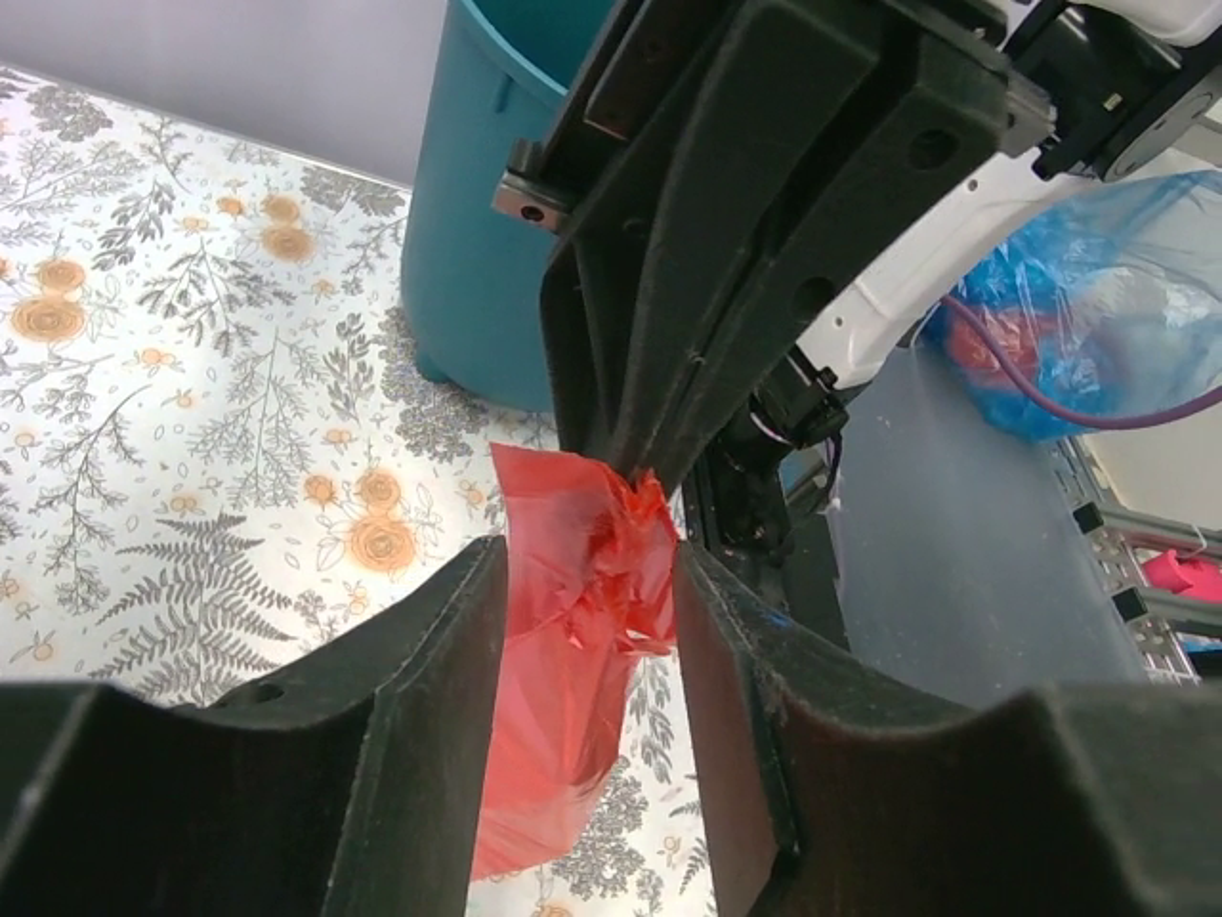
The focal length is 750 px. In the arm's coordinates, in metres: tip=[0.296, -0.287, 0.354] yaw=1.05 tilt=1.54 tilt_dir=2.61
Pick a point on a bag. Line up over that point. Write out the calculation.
Bag: pixel (592, 539)
Going straight down, the gripper lands at: (545, 613)
Gap right in the picture ≈ 0.004 m
Gap up in the picture ≈ 0.011 m
Picture right, in the arm's axes = (cos(yaw), sin(yaw)) = (cos(1.05), sin(1.05)) = (0.498, 0.867)
Picture up, in the arm's axes = (-sin(yaw), cos(yaw)) = (-0.867, 0.498)
Move = gap right * picture right + gap up * picture up = 0.004 * (0.498, 0.867) + 0.011 * (-0.867, 0.498) = (-0.008, 0.009) m
Goal = tip + move = (0.296, -0.287) + (-0.008, 0.009) = (0.288, -0.278) m
Length of the move = sqrt((-0.008)^2 + 0.009^2) = 0.012 m
Lined up before moving (within 0.02 m)? 0.012 < 0.02, so yes
